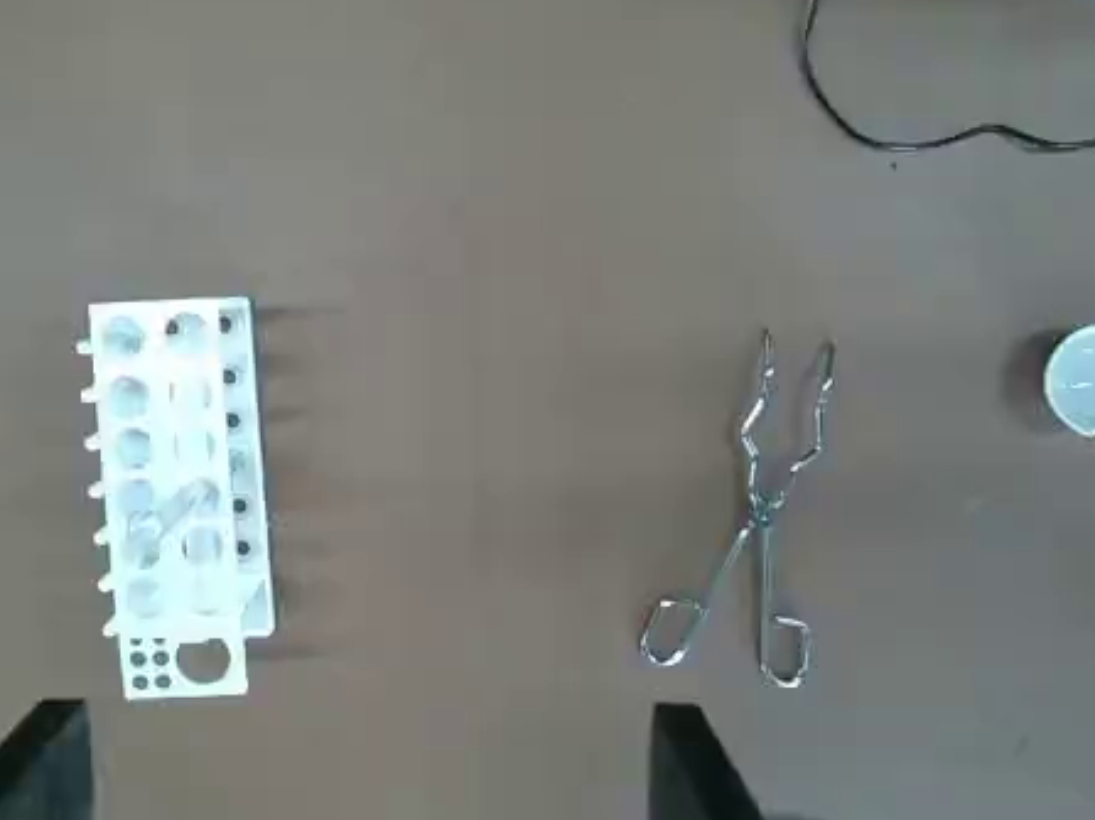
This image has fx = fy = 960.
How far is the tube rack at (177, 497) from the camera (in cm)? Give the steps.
Real span ≈ 22.0 cm
Edge pixels: (163, 300), (195, 696)
Span in pixels = √((195 - 163)² + (696 - 300)²) = 397 px
Distance = focal length × real span / span in pixels = 960 × 22.0 / 397 = 53.2 cm
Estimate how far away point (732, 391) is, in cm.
60.5
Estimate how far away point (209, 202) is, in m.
0.59
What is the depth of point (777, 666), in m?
0.63
